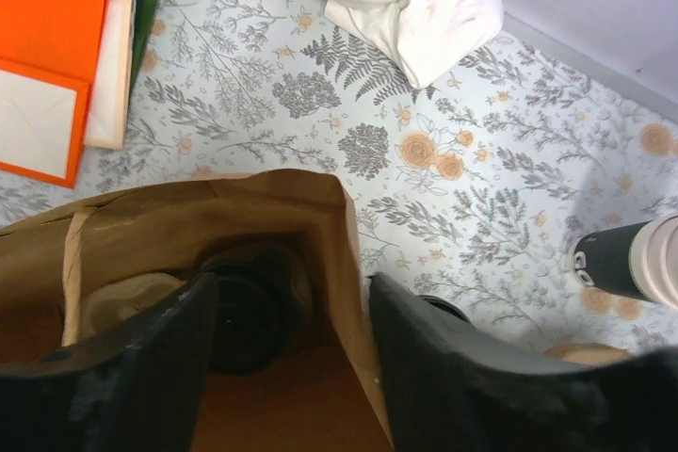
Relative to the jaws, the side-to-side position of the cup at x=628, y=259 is thirty-one centimetres right.
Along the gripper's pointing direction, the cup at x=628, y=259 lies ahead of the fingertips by fourteen centimetres.
